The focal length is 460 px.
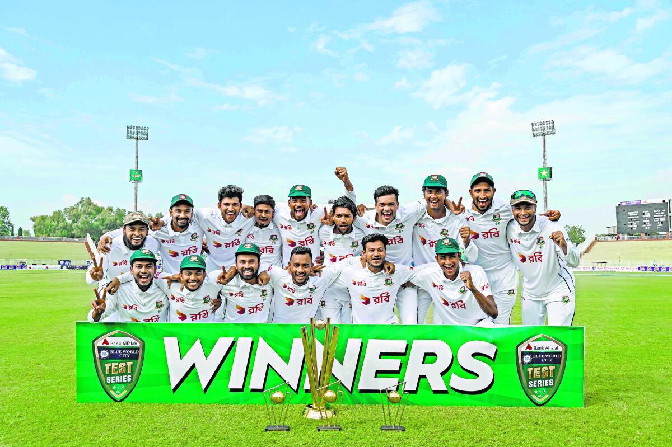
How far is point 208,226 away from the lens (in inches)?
280

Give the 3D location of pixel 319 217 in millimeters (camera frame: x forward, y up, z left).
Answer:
(6848, 83, 244)

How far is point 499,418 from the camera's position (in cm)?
469

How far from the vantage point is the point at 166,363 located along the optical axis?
509cm

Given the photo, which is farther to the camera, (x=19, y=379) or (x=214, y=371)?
(x=19, y=379)

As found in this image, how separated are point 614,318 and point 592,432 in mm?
8923

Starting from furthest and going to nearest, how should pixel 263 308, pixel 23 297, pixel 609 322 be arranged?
pixel 23 297 → pixel 609 322 → pixel 263 308

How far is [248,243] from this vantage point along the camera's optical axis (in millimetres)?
7086

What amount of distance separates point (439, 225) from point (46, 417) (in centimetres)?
516

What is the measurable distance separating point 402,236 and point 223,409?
3.23m

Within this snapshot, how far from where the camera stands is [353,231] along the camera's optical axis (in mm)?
6602

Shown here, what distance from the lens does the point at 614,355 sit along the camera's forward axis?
7.62 metres

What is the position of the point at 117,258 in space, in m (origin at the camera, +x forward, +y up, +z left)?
(7.20, -0.55, 3.39)

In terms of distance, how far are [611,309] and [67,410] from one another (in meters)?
14.1

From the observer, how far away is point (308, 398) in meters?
5.02

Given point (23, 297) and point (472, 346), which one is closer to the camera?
point (472, 346)

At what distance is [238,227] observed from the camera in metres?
7.06

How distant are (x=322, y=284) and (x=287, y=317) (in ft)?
2.05

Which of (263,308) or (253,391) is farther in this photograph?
(263,308)

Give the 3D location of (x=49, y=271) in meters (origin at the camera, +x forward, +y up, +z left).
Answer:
(38.81, -3.98, 23.96)

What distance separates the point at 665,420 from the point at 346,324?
3373 millimetres

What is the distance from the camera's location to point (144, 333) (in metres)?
5.12

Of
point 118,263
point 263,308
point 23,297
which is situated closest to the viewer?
point 263,308
